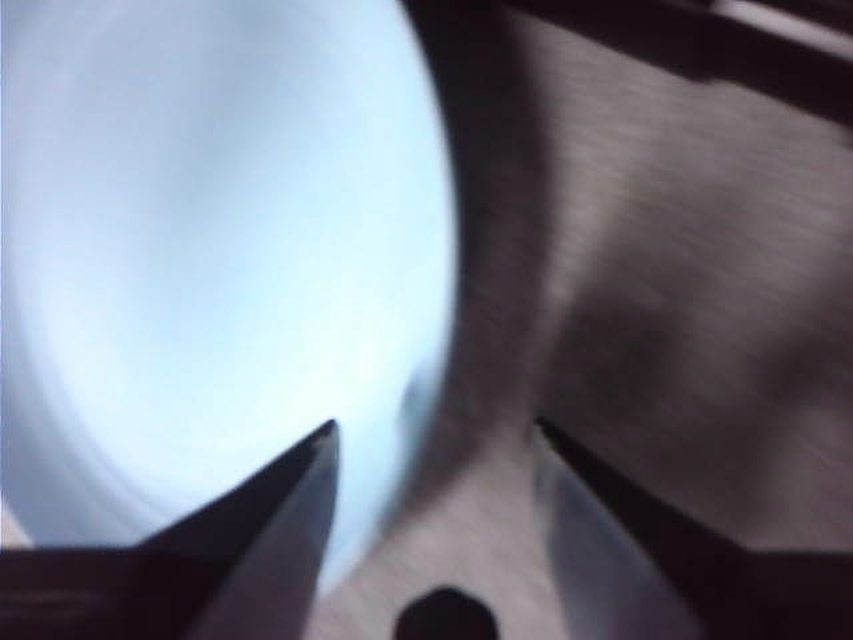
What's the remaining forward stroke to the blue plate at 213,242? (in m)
0.051 m

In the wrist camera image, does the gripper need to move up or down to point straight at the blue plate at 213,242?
up

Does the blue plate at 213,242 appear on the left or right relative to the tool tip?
left

